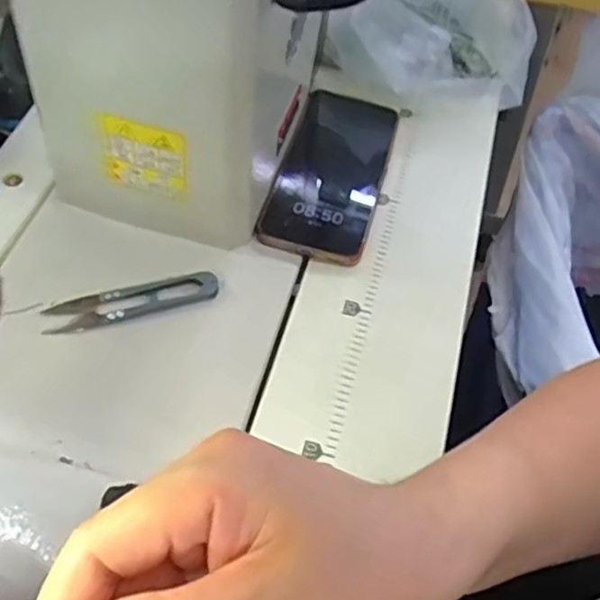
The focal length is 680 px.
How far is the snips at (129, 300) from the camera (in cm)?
42.1
